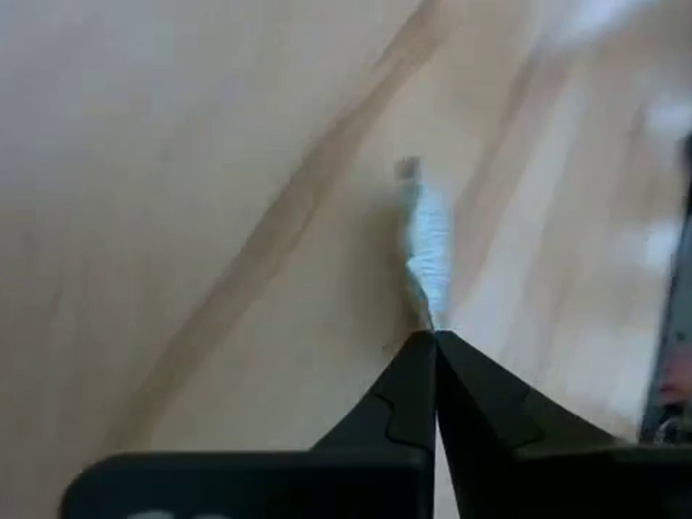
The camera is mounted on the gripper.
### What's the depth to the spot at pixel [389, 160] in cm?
13.0 centimetres or so.

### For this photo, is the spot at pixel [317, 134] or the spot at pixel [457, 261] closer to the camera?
The spot at pixel [317, 134].

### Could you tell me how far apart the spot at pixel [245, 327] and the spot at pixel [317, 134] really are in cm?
roughly 4.9 centimetres

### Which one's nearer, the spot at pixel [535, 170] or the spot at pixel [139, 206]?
The closer one is the spot at pixel [139, 206].

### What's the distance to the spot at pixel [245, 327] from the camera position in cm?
Roughly 10.1 centimetres.

